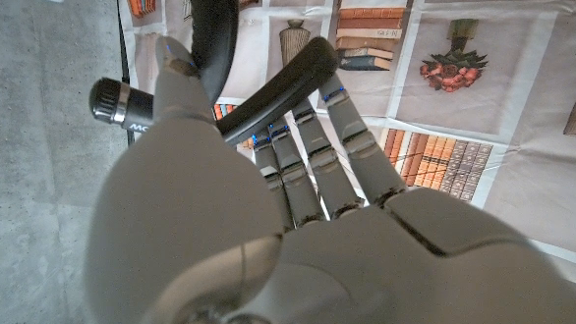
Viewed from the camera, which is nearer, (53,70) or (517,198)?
(517,198)

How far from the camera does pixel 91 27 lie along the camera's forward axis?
748 millimetres

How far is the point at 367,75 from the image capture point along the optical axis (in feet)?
1.555

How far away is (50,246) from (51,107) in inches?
19.14

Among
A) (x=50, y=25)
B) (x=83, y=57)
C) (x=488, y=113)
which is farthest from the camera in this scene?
(x=83, y=57)

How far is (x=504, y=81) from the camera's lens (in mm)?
392

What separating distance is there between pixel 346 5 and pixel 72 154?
3.328ft

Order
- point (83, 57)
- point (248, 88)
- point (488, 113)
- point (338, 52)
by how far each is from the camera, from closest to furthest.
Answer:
point (488, 113) → point (338, 52) → point (248, 88) → point (83, 57)

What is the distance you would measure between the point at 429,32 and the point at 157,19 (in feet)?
2.523

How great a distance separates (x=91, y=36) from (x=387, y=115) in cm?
99.1

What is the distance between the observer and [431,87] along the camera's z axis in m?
0.432

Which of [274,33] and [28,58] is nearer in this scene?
[274,33]

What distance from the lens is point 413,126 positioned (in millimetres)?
454

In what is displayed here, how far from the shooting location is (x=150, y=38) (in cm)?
73.5

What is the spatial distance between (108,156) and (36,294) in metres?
0.539

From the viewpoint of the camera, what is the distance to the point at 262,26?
54.5 cm

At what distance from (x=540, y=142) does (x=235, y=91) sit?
640mm

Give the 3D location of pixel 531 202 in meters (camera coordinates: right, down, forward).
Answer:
(0.430, 0.067, 0.398)

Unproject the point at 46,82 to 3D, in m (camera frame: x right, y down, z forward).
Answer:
(-0.781, -0.235, 0.691)

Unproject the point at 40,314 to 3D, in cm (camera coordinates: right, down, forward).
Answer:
(-98.4, 56.0, 83.3)

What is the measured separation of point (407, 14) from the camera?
0.429 metres

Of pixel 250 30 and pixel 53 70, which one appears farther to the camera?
pixel 53 70

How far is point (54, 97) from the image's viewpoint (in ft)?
2.343
